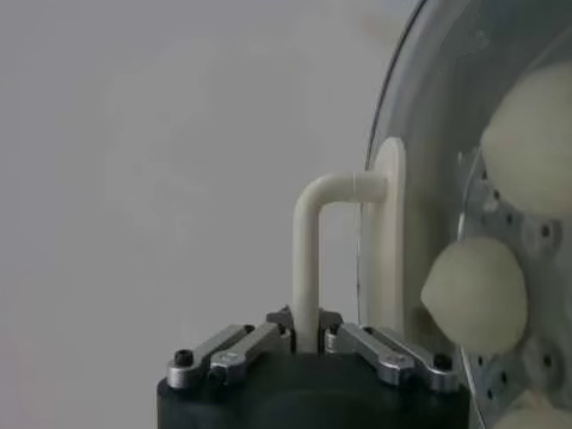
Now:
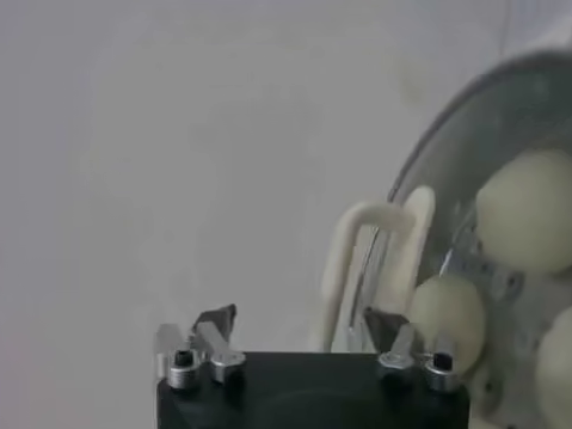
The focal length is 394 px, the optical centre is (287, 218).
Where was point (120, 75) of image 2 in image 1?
[25, 120]
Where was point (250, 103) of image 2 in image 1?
[174, 86]
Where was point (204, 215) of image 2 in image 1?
[179, 227]
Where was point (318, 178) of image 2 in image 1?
[281, 135]
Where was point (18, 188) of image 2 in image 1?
out of view
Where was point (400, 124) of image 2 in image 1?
[347, 35]
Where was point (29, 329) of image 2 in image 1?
[57, 416]
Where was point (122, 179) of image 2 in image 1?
[79, 228]
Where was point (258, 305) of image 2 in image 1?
[275, 295]
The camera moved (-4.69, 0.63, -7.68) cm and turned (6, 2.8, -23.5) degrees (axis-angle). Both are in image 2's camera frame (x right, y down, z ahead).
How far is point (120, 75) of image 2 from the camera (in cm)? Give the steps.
Same point in image 1: (25, 120)
Lens distortion: small
Without the rotation = (25, 120) rotated by (-6, -2.8, 23.5) degrees = (60, 60)
Shift in x = 60 - 120 = -60 px
Pixels from centre = 60 - 287 = -227 px
Depth = (focal length * move right - pixels from centre * move ahead) / shift = (394 * (-4.69) - (-227) * (-7.68)) / (-60) = (-1847.86 - 1743.36) / (-60) = -3591.22 / (-60) = 59.9 cm
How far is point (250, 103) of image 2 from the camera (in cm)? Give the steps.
Same point in image 1: (174, 86)
Lens distortion: small
Without the rotation = (174, 86) rotated by (-6, -2.8, 23.5) degrees = (210, 91)
Shift in x = 210 - 250 = -40 px
Pixels from centre = 210 - 287 = -77 px
Depth = (focal length * move right - pixels from centre * move ahead) / shift = (394 * (-4.69) - (-77) * (-7.68)) / (-40) = (-1847.86 - 591.36) / (-40) = -2439.22 / (-40) = 61.0 cm
